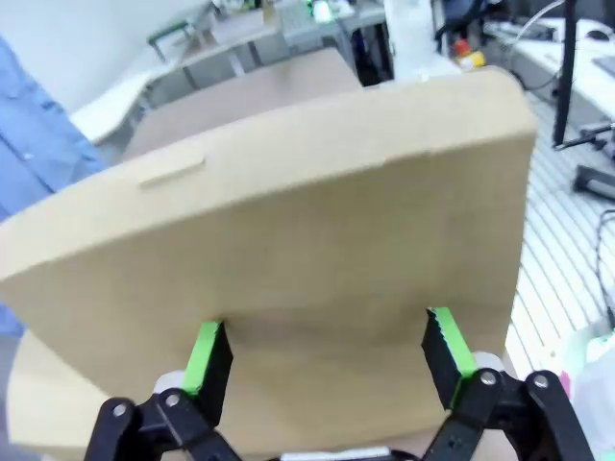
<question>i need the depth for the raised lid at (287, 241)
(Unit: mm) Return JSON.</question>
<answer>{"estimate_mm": 97}</answer>
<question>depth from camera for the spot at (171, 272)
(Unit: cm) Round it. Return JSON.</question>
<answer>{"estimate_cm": 10}</answer>
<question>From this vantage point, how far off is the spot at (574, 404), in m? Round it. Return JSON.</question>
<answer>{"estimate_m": 0.29}</answer>
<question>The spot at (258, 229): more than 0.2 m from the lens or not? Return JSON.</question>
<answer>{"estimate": false}</answer>
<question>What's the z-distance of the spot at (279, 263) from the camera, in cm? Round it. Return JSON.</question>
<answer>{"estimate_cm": 10}</answer>
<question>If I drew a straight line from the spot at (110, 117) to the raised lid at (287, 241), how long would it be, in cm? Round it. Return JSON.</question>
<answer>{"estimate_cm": 143}</answer>
